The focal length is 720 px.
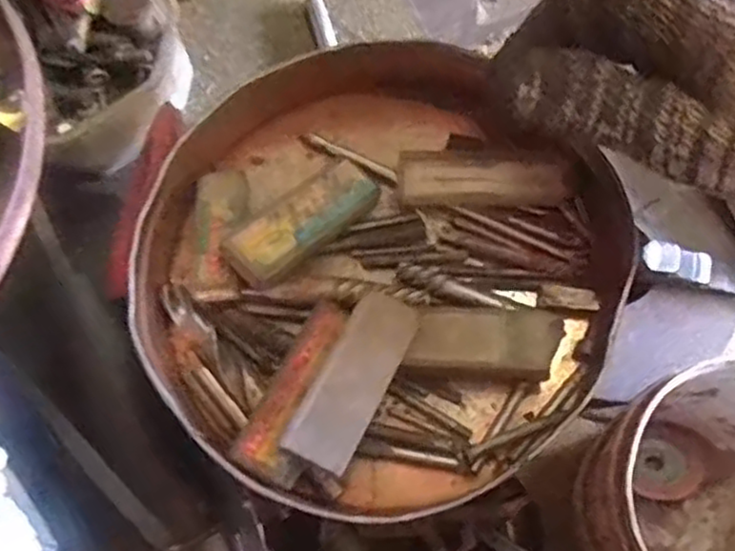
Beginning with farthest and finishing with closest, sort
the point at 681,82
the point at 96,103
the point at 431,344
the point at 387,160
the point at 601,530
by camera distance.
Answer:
1. the point at 601,530
2. the point at 96,103
3. the point at 387,160
4. the point at 431,344
5. the point at 681,82

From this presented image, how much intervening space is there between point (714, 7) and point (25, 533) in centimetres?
28.2

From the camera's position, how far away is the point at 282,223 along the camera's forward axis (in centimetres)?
31.8

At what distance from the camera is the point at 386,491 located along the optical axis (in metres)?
0.31

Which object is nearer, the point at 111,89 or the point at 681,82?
the point at 681,82

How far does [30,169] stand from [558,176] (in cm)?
21.6

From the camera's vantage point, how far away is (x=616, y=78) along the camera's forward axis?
0.25 m

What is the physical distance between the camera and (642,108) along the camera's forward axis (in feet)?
0.80

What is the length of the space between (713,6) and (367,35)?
0.798ft

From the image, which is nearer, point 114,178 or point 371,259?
point 371,259

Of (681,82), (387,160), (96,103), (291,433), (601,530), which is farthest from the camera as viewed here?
(601,530)

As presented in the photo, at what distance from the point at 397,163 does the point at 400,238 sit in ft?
0.12

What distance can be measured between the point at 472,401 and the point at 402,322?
51 millimetres

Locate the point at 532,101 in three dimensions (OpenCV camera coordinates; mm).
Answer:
(59, -62, 253)

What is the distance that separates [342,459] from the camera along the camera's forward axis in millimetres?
271

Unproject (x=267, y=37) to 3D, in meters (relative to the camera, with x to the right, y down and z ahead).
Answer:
(-0.060, -0.143, 0.435)

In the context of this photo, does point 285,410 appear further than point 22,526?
Yes

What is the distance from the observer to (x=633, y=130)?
24.6 cm

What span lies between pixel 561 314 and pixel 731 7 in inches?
5.60

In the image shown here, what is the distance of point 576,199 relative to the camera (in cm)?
32.6

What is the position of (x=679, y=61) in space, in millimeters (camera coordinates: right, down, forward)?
(106, -72, 237)

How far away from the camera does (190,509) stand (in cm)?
33.9

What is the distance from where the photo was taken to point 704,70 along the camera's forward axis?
23.2cm
